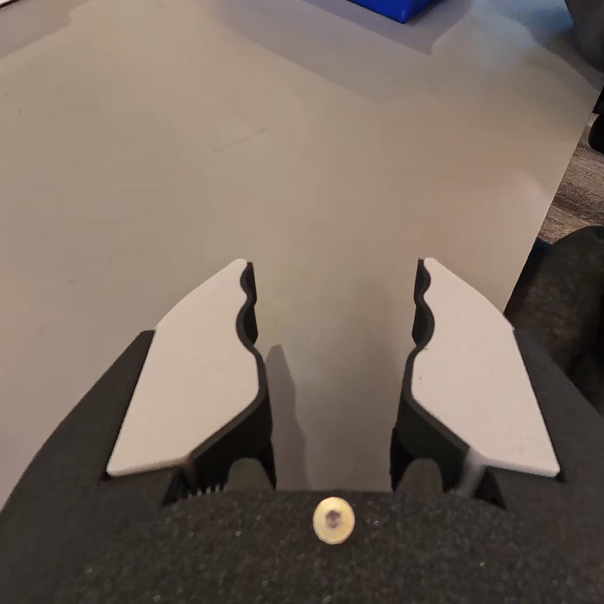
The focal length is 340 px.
Could you figure out which of pixel (231,451) and the bare worktop at (197,144) is farther away? The bare worktop at (197,144).
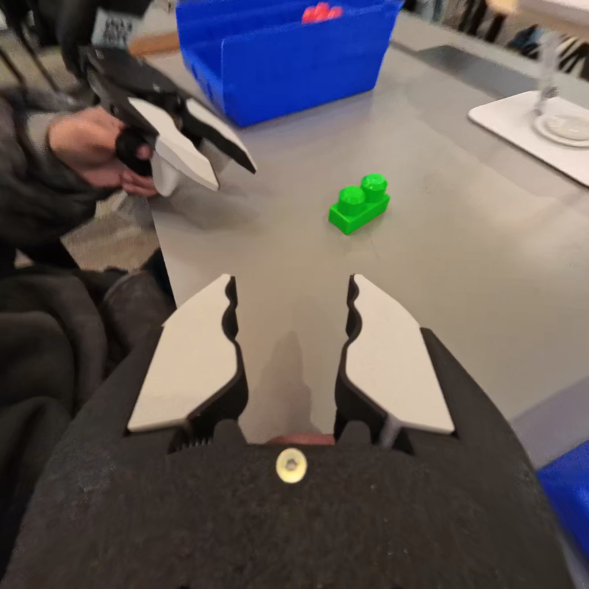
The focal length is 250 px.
Could you figure out which of the white tray at (525,133) and the dark-clothed person at (48,318) is farther away? The white tray.
